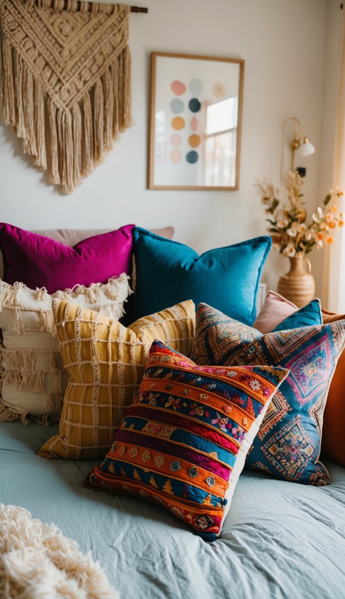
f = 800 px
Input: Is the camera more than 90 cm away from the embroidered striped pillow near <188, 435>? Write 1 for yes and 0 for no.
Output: 1
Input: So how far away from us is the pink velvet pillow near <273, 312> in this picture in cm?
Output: about 273 cm
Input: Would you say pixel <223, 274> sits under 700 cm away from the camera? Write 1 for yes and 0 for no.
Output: 1
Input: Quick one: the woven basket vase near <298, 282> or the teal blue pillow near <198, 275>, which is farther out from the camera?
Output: the woven basket vase
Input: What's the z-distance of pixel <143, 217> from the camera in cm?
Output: about 355 cm
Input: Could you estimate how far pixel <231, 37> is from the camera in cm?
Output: about 356 cm
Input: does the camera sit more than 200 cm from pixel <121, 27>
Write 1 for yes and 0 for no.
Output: 1
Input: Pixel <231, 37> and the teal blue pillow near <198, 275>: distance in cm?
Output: about 130 cm
